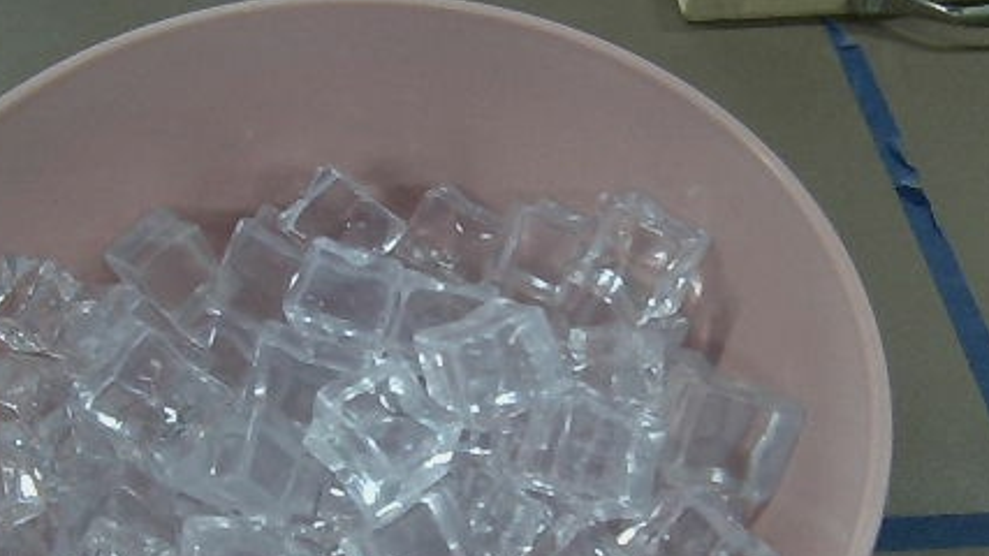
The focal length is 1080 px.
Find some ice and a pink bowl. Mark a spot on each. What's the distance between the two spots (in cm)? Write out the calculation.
Ice: at (165, 258), depth ~ 26.4 cm
Pink bowl: at (207, 114), depth ~ 27.0 cm
Gap in the image plane ~ 3.8 cm
Depth gap = 27.0 - 26.4 = 0.6 cm
Straight-line distance = sqrt(gap in the image plane**2 + depth gap**2) = sqrt(3.8**2 + 0.6**2) = 3.8 cm
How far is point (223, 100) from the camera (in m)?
0.269
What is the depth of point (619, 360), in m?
0.243
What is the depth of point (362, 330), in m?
0.248
